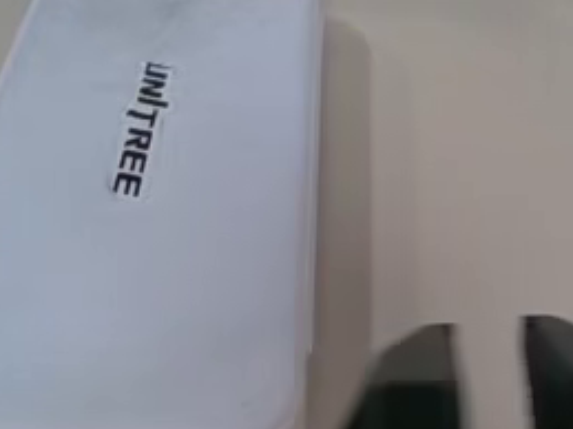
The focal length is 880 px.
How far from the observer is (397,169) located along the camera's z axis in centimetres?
23.8

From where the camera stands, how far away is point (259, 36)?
22.9 centimetres

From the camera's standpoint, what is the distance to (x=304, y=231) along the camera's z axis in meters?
0.189

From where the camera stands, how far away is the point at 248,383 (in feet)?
0.533

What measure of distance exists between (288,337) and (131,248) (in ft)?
0.128

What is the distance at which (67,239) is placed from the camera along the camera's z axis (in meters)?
0.184

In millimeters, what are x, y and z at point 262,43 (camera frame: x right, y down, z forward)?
(-5, -43, 227)

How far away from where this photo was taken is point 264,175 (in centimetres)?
19.7

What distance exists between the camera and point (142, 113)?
210 millimetres

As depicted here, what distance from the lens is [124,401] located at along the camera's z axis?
0.526 feet

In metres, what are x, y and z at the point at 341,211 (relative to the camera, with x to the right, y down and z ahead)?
(0.015, -0.001, 0.228)

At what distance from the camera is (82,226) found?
18.6cm

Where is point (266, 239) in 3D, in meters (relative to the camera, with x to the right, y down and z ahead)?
(-0.004, 0.005, 0.186)

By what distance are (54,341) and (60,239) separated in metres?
0.024

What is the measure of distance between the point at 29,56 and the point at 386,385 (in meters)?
0.167

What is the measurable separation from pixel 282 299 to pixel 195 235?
24 mm
